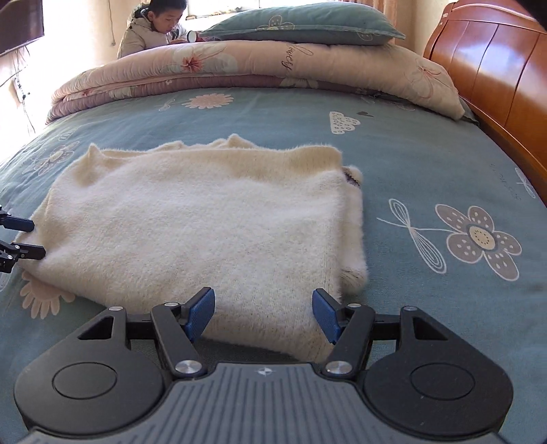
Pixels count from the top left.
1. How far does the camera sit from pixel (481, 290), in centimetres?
Roughly 18.5 cm from the viewpoint.
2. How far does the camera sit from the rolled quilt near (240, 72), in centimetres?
Roughly 62.4 cm from the viewpoint.
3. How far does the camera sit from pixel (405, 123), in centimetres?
Roughly 50.4 cm from the viewpoint.
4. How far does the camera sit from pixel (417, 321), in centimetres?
Roughly 7.7 cm from the viewpoint.
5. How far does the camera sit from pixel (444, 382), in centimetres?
Roughly 4.3 cm from the viewpoint.
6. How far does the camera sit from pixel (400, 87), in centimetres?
Roughly 58.8 cm from the viewpoint.
